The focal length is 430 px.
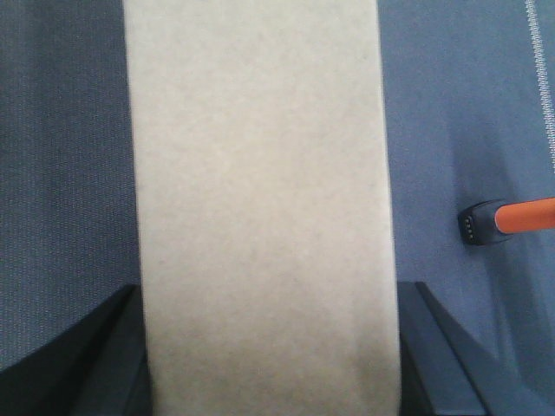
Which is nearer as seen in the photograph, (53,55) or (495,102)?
(53,55)

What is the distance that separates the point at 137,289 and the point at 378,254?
0.170 feet

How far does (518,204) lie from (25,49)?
49.9 centimetres

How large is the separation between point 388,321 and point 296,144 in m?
0.04

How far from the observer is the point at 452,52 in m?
0.52

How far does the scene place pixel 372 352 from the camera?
74mm

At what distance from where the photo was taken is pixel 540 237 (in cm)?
54.9

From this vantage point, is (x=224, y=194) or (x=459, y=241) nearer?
(x=224, y=194)

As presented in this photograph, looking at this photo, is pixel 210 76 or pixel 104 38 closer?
pixel 210 76

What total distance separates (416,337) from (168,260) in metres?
0.05

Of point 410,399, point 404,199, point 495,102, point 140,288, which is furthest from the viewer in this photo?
point 495,102

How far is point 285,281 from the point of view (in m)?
0.07

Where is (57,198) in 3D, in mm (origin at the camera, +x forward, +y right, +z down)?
(286, -139, 6)

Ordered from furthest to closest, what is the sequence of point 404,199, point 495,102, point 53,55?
point 495,102 → point 404,199 → point 53,55

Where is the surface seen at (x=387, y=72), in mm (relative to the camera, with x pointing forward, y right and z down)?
(435, 120, -117)

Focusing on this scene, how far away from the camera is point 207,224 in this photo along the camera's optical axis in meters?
0.08

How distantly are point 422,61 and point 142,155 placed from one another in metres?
0.48

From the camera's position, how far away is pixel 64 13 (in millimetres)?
308

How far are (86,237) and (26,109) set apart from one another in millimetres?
93

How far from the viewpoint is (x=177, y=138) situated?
7.6cm

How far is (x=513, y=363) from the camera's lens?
48.2 cm

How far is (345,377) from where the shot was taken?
0.07 meters

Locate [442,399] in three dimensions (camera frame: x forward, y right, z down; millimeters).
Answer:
(62, 25, 30)
